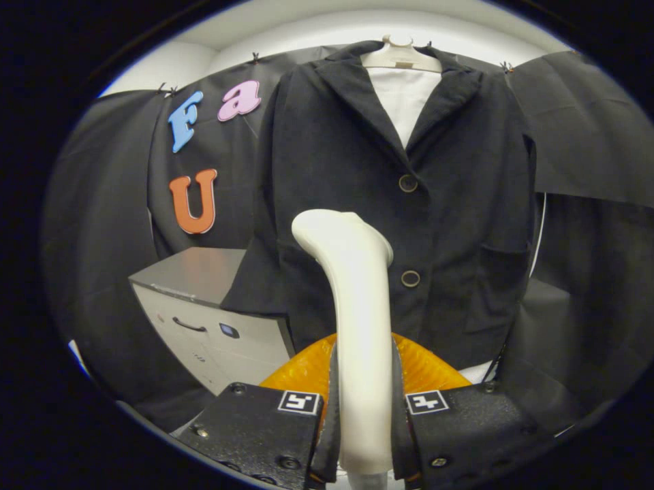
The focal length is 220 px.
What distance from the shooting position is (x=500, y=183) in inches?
8.31

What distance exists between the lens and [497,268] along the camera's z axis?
21.4cm

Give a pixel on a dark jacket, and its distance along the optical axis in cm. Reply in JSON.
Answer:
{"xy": [465, 197], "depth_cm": 22.4}

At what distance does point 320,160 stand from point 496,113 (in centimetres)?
28.0

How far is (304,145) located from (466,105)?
0.788ft

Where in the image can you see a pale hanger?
[400, 58]

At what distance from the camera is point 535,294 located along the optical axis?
55.8 centimetres

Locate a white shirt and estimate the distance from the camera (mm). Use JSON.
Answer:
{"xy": [407, 103], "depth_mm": 228}

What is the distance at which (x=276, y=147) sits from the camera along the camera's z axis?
0.278 metres

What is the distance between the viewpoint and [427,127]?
8.36 inches

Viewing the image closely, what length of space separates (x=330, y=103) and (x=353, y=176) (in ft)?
0.424

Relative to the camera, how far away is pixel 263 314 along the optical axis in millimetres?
309

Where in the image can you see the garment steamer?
(353,305)

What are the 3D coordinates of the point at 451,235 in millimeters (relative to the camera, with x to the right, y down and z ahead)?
(146, -13, 231)

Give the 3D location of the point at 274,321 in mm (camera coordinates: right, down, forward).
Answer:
(-87, 135, 319)

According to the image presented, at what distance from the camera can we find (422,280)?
0.798ft

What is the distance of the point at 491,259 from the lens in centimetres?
21.5

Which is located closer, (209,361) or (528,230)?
(528,230)

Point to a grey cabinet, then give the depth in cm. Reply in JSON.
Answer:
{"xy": [212, 327], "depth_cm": 36.3}

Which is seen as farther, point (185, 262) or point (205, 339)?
point (185, 262)

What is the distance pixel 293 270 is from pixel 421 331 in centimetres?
20.0

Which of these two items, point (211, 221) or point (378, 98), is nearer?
point (378, 98)
